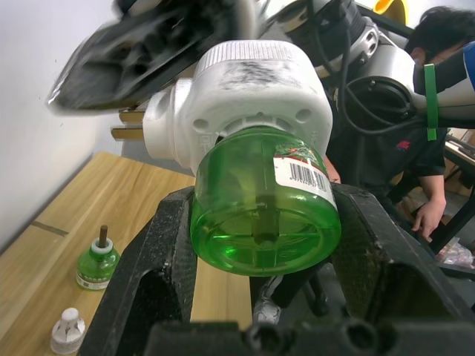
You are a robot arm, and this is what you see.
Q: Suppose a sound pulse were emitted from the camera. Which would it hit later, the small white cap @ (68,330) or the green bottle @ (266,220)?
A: the small white cap
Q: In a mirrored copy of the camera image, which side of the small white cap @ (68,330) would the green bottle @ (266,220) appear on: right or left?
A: left
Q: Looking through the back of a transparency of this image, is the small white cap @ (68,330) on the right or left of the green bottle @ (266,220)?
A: right
